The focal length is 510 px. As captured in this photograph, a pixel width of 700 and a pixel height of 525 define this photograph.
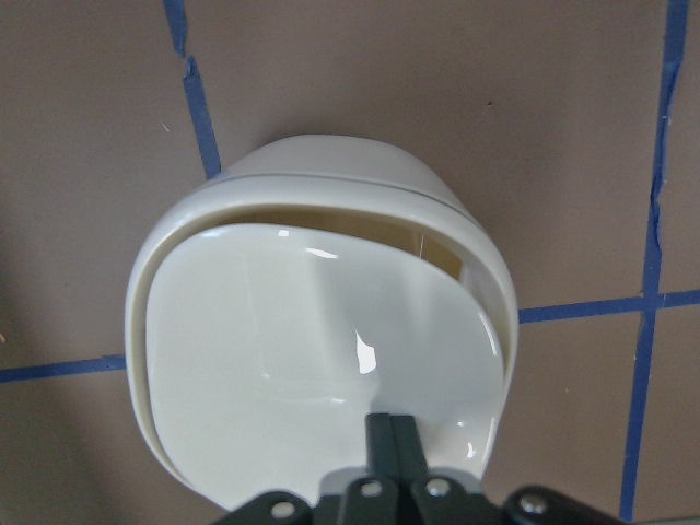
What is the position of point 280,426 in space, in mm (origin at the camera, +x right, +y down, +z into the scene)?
(-25, 54, 165)

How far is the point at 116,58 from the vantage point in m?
0.255

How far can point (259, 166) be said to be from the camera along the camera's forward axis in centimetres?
17.8

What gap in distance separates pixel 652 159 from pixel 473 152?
97 millimetres

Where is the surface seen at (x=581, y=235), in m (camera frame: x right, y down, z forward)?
(0.129, -0.013, 0.289)

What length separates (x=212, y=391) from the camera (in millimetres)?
162

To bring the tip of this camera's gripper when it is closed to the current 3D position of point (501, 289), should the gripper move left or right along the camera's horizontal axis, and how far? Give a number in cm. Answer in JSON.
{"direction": "right", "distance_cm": 3.3}

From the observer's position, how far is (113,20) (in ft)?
0.815

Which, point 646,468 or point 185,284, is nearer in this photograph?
point 185,284

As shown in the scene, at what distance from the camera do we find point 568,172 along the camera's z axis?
0.902ft

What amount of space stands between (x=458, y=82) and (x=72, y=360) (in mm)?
293

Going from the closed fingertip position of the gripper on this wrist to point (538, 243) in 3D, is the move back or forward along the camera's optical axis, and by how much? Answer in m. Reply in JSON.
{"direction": "forward", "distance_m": 0.132}

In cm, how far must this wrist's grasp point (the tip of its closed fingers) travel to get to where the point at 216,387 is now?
5.9

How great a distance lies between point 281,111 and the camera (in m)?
0.265

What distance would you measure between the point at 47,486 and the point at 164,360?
305 mm

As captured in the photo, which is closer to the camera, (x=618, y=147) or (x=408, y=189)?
(x=408, y=189)

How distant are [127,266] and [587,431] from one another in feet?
1.045

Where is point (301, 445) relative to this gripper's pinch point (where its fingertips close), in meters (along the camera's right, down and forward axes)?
(-0.029, 0.001, 0.007)

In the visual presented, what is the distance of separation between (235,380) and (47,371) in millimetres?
242

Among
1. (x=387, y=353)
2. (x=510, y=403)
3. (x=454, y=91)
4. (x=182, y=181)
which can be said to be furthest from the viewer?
(x=510, y=403)

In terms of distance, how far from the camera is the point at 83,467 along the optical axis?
365 millimetres

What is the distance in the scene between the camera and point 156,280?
0.491 ft

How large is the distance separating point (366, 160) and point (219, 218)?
0.281 ft

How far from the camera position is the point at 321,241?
5.57 inches

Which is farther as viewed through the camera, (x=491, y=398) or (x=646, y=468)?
(x=646, y=468)

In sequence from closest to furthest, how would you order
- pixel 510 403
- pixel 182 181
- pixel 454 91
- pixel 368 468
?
pixel 368 468 < pixel 454 91 < pixel 182 181 < pixel 510 403

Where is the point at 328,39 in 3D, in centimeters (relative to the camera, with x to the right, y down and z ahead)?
(-1.4, -10.9, 25.1)
